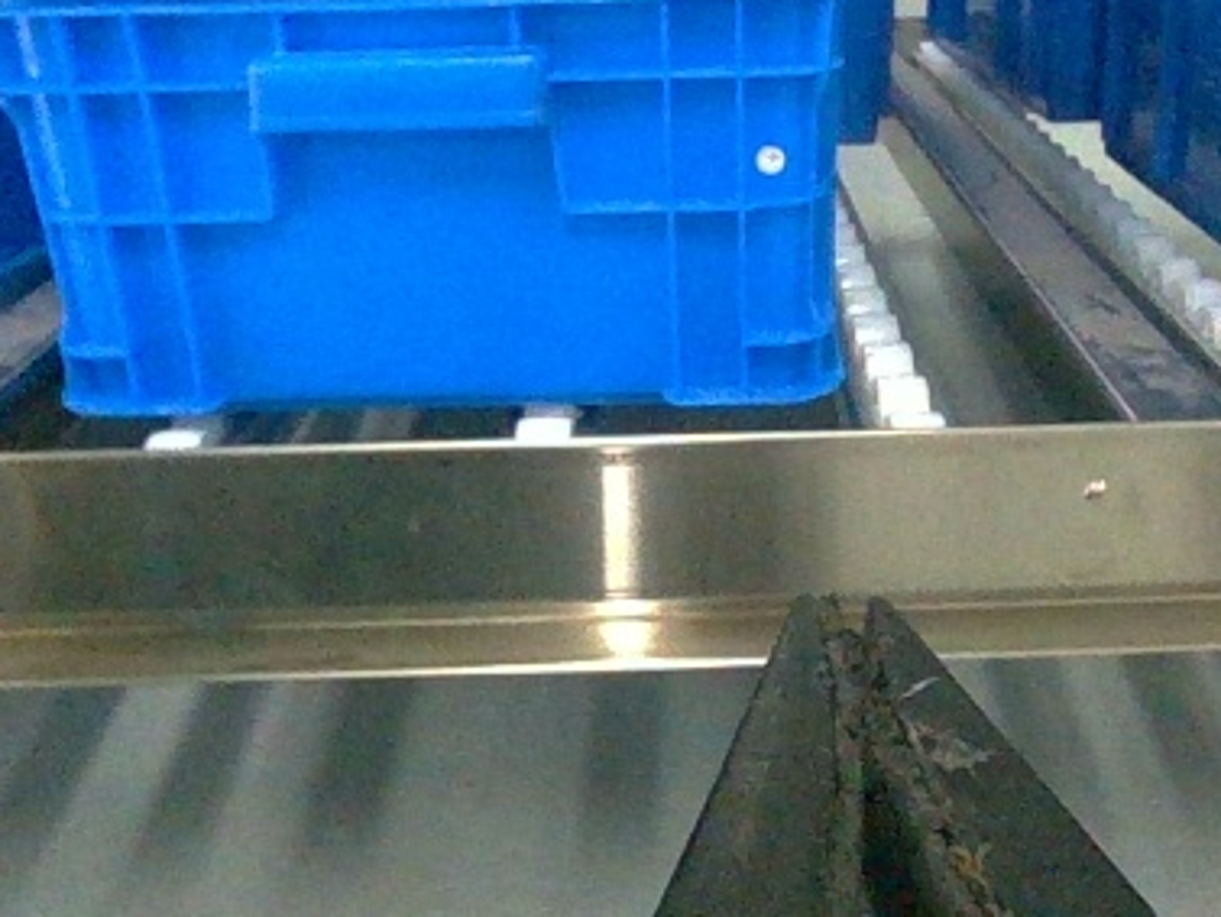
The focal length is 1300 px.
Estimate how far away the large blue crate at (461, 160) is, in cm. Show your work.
True size ≈ 29.7 cm
Opposite edges: (30, 168), (833, 154)
Size in the image = √((833 − 30)² + (168 − 154)²) = 803 px
Distance = focal length × true size ÷ size in the image = 1300 × 29.7 ÷ 803 = 48.1 cm
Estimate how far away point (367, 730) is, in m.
0.829
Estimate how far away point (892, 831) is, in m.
0.078
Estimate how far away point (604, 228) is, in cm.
48.0
